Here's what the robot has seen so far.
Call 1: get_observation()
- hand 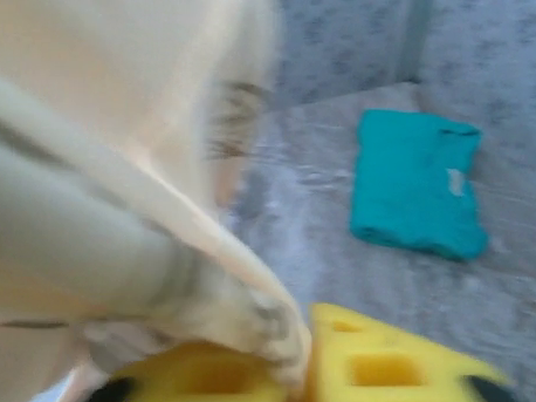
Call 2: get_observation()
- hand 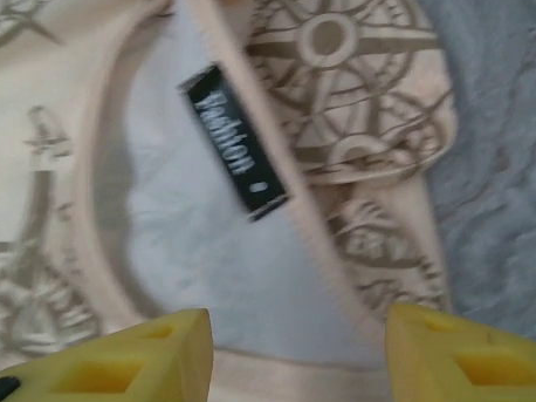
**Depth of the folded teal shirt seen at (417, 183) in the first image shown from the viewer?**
54.7 cm

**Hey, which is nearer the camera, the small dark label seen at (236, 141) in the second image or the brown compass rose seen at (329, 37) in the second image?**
the small dark label

